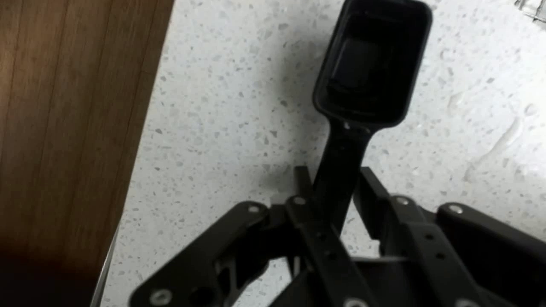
which of the tabletop @ (x=234, y=106) and the point at (x=92, y=262) does the camera see from farther away The point at (x=92, y=262).
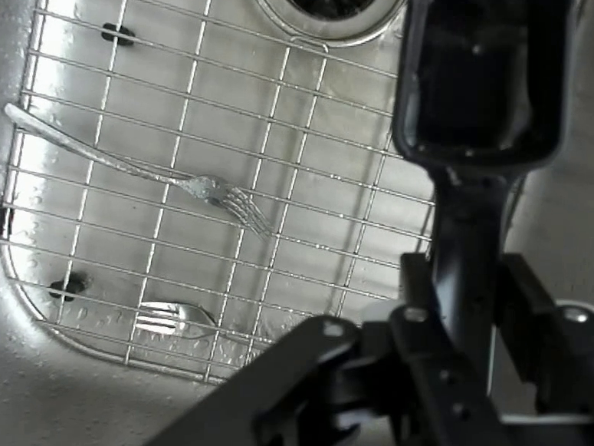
which of the point at (x=15, y=298) and the squarish bowl @ (x=482, y=84) does the camera see from farther away The point at (x=15, y=298).
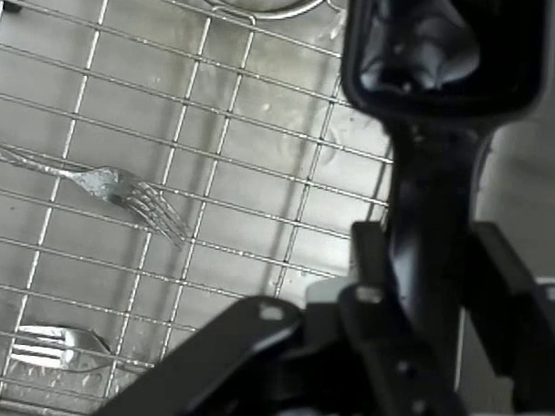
which of the point at (x=518, y=179) and the black measuring cup @ (x=455, y=4) does the camera see from farther away The point at (x=518, y=179).
